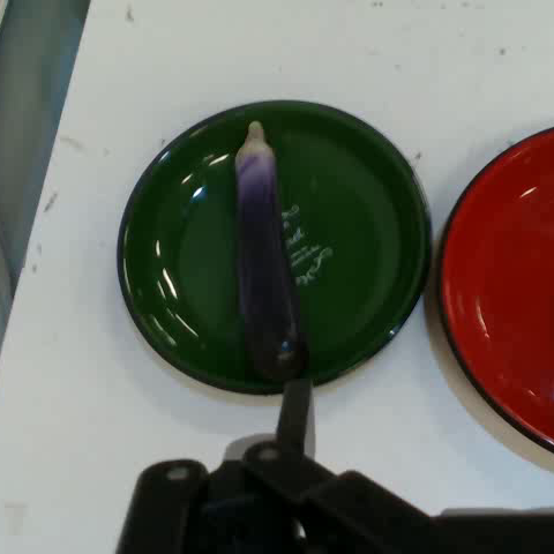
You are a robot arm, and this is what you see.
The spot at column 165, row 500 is 36.0 centimetres above the table.
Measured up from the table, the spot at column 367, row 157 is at 1.7 centimetres.
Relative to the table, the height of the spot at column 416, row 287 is 2.4 centimetres.
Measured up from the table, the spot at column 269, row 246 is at 3.9 centimetres.
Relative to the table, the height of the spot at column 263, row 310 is 4.6 centimetres.
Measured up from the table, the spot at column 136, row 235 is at 1.8 centimetres.
